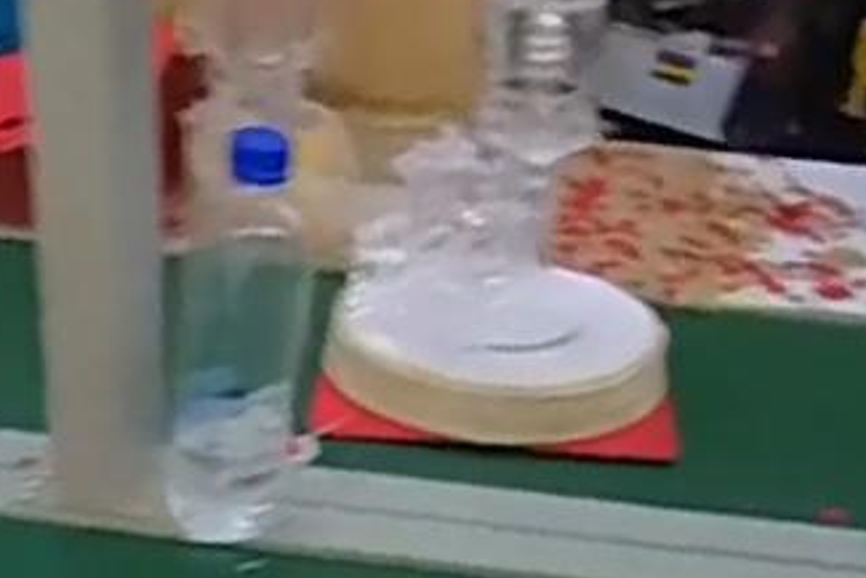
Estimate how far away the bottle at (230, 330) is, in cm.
83.5
